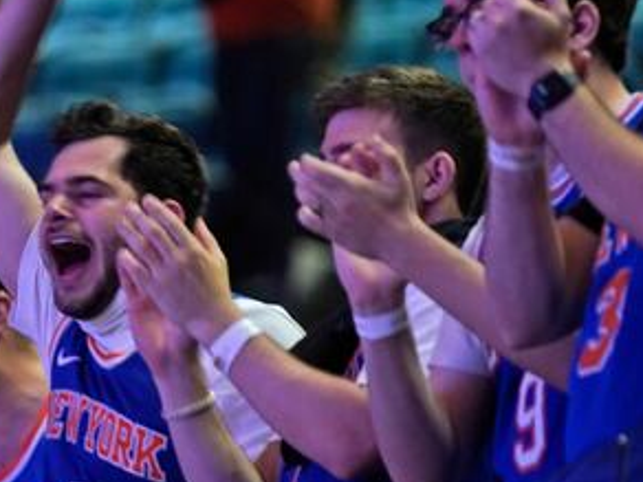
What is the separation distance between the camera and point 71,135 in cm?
1049

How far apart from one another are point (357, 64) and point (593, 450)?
12.2m

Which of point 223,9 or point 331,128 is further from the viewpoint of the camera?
point 223,9

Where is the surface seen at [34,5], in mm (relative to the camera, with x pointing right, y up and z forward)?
(-534, 438, 10899)

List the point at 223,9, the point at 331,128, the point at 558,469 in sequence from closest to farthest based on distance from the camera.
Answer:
the point at 558,469 < the point at 331,128 < the point at 223,9

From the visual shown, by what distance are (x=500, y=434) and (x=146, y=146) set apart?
2.07m

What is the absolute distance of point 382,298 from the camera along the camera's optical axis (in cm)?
813

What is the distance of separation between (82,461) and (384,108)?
4.03 ft

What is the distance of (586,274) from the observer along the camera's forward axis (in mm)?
8068

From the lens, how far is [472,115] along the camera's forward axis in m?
9.35

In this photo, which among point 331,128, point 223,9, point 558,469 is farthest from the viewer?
point 223,9

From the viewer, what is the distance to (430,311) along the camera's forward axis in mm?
9011

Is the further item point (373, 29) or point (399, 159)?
point (373, 29)

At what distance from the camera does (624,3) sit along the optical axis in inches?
341

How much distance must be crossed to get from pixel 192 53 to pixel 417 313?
12.2 m

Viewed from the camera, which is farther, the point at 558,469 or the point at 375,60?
the point at 375,60

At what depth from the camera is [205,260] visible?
8756 mm

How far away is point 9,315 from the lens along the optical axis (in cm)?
1117

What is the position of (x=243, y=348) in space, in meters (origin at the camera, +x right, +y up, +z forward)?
(-0.12, -0.16, 8.66)

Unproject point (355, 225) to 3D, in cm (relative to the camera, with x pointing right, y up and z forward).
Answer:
(5, 2, 802)

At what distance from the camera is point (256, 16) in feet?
56.2

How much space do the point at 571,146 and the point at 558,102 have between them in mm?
64

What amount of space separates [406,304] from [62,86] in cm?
1320
